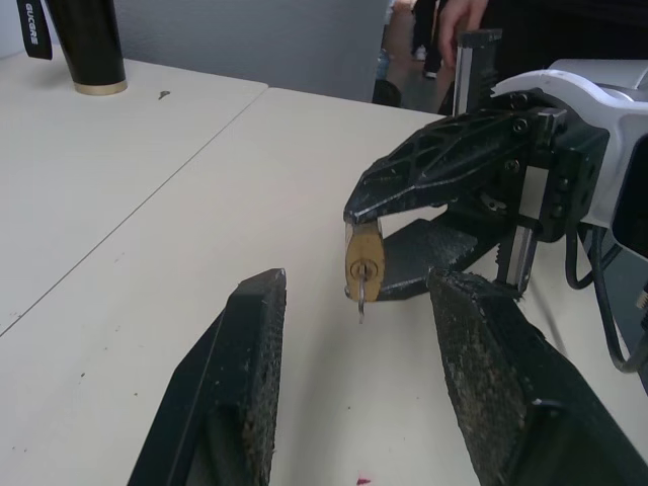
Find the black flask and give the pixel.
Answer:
(89,46)

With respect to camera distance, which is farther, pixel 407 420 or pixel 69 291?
pixel 69 291

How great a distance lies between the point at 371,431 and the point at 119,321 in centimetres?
16.5

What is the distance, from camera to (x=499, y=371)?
0.065 m

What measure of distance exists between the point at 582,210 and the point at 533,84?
0.051 meters

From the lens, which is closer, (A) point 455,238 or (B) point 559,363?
(B) point 559,363

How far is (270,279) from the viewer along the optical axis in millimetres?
89

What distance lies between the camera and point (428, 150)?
0.414ft

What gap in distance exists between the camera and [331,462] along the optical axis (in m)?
0.195

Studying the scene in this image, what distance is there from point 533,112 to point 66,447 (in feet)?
0.806

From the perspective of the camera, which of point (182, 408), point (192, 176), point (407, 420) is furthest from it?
point (192, 176)

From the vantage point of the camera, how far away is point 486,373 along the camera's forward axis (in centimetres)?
6.9

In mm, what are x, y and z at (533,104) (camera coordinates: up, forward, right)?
(50, 144, 76)

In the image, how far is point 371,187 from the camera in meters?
0.113

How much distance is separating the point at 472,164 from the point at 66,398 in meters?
0.225

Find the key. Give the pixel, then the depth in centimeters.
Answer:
(360, 300), 11.8 centimeters

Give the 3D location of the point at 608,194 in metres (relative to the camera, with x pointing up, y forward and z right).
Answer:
(0.018, 0.144, 0.103)

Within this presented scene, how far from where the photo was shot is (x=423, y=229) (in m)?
0.156

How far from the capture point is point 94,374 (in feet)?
0.716
